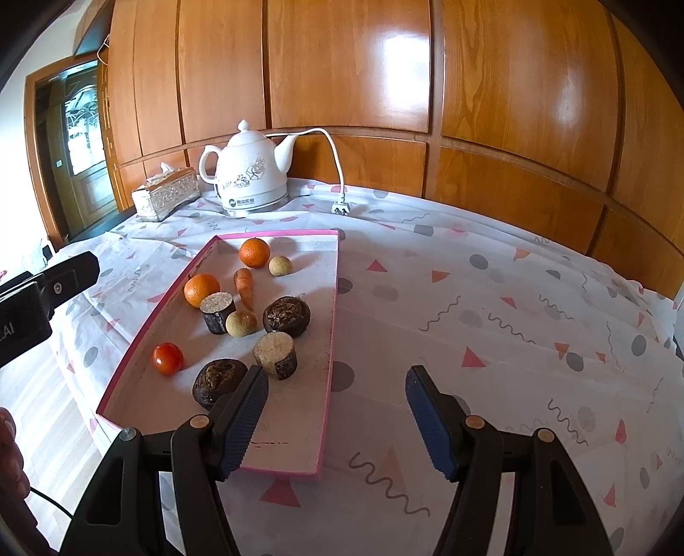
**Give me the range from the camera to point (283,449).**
15.7 centimeters

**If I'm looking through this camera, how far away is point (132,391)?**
17.8 centimeters

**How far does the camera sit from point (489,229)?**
40.2 centimeters

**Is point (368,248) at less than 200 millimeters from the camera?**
no

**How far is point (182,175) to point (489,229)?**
73.1 centimeters

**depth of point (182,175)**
56.0 centimeters

